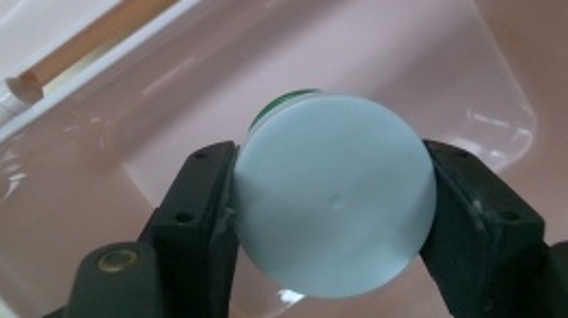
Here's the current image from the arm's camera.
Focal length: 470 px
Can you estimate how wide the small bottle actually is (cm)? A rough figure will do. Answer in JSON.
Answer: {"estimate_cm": 4}
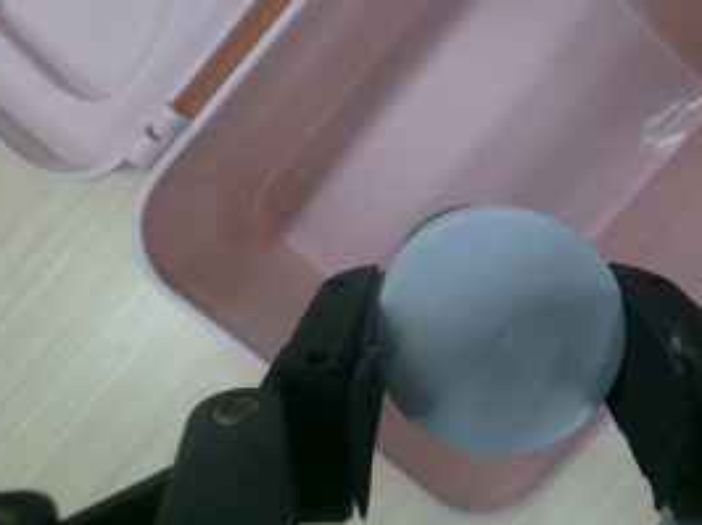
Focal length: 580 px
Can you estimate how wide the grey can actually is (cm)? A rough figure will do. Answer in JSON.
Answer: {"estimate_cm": 4}
